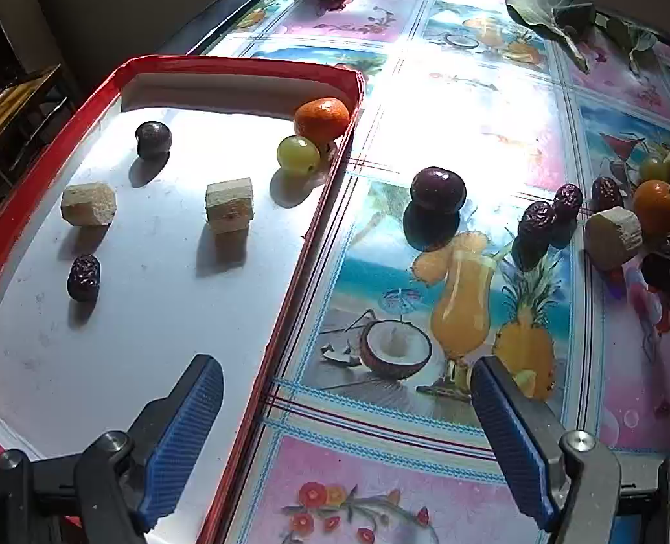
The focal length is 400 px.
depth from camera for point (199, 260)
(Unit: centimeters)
20.8
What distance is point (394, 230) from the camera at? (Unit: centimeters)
21.5
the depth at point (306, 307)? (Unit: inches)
7.8
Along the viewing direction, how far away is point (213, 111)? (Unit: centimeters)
26.8
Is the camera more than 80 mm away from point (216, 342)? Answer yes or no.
yes
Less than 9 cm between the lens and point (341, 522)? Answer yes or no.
no
